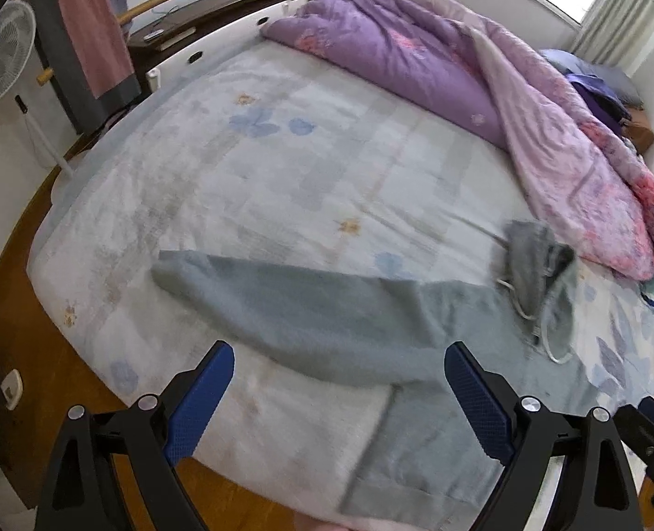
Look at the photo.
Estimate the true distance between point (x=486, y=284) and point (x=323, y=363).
31.2 cm.
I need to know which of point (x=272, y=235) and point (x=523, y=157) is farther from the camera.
Point (x=523, y=157).
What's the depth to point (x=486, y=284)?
44.1 cm.
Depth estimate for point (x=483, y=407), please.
7.7 cm.
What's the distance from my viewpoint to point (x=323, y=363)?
35.0 cm.
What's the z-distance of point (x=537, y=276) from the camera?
41.8 cm.
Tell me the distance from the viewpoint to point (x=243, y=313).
35.5 cm.
